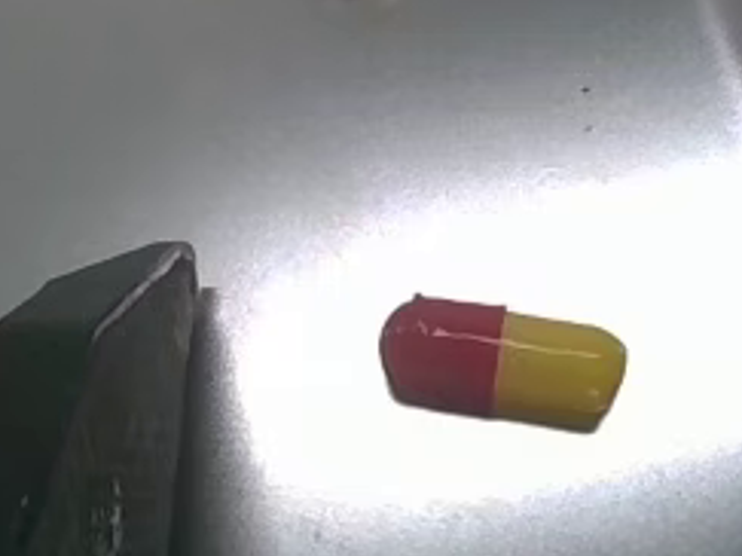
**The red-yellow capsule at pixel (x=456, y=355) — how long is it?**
Somewhere around 2.0 cm.

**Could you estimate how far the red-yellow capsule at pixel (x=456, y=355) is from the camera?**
Estimated at 10.1 cm.

